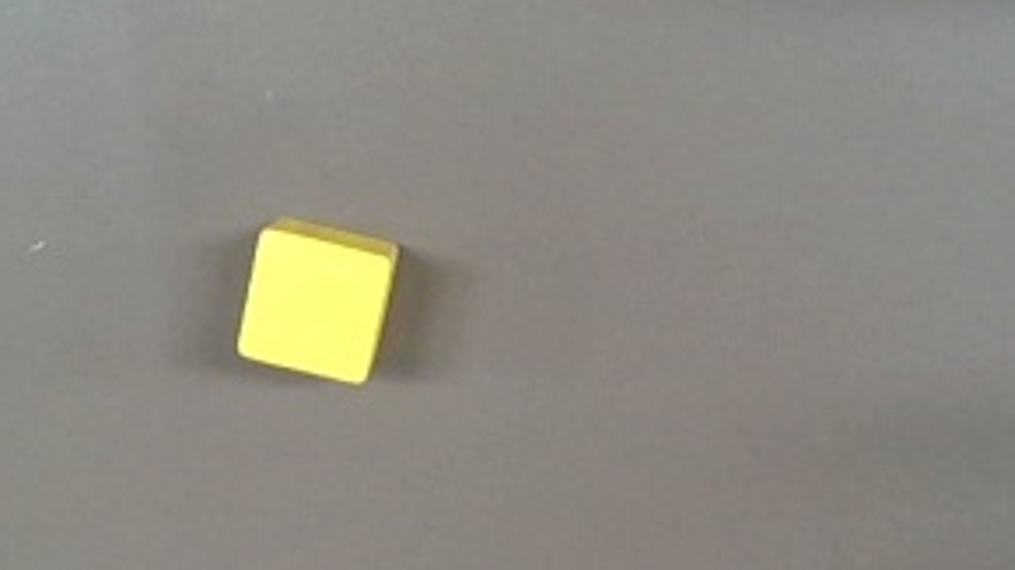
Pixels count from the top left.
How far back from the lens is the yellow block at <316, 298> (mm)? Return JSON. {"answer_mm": 508}
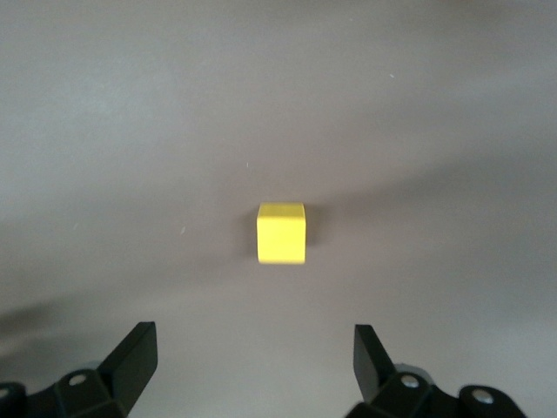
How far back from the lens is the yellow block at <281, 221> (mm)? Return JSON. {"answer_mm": 348}
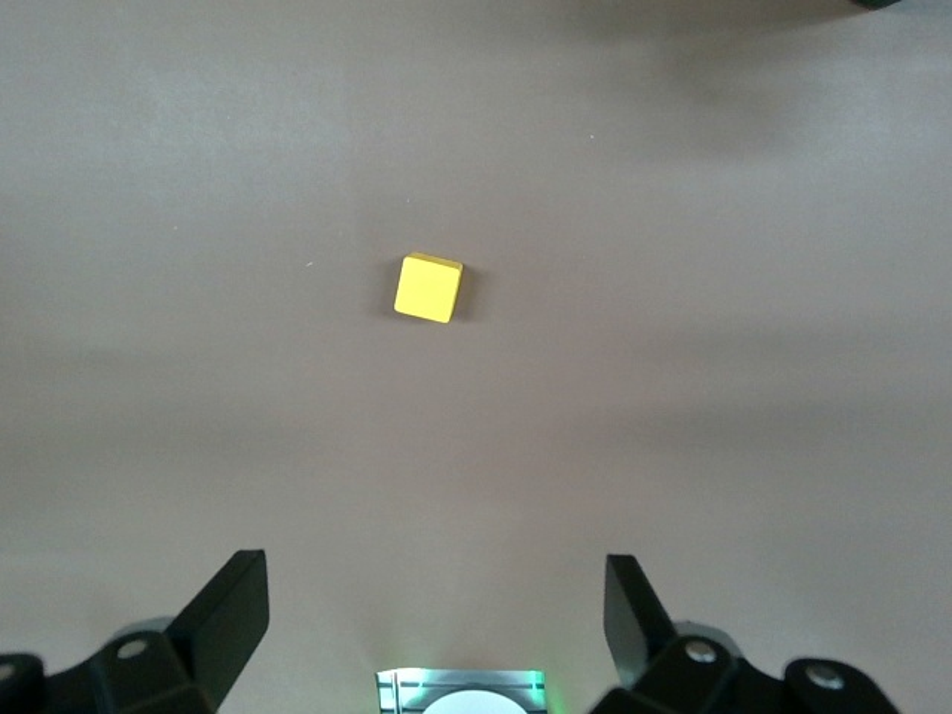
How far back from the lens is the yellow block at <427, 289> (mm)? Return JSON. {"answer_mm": 508}
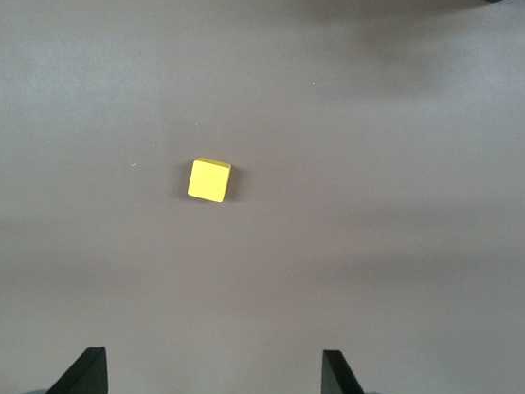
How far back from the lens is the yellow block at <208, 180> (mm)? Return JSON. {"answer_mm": 508}
